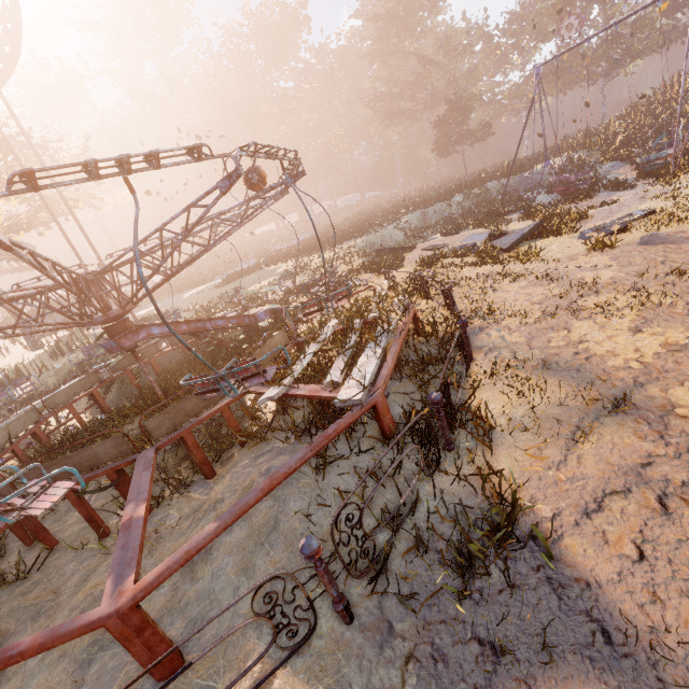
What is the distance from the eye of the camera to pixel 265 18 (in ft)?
179

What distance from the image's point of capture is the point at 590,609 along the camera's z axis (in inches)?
89.9

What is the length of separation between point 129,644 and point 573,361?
5.71 meters

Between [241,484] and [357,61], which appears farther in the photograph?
[357,61]

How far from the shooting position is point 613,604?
2.26 meters

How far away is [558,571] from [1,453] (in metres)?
10.1

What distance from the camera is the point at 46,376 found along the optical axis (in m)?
16.0

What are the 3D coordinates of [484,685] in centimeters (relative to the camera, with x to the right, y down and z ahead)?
(91, 220, 223)

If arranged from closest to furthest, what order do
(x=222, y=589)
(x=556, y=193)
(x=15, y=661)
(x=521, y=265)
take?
(x=15, y=661)
(x=222, y=589)
(x=521, y=265)
(x=556, y=193)

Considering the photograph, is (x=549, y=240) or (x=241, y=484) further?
(x=549, y=240)

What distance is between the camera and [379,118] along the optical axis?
56156 millimetres

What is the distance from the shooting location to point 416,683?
7.94ft

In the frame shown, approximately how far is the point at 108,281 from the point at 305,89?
91.0 metres

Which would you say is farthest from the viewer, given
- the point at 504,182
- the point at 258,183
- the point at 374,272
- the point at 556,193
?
the point at 504,182

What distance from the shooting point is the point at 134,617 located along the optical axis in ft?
9.23

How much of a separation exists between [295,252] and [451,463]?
26.1 metres

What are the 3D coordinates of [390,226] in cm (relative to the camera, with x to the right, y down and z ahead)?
(302, -777, 2272)

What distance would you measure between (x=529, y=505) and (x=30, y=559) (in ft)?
25.3

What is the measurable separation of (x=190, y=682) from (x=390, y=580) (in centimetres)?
190

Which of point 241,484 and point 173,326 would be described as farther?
point 173,326

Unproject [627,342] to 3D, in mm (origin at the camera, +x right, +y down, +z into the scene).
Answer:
(3784, -22, 4613)

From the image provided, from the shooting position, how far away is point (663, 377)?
12.8 ft

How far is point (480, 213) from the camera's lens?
65.7ft
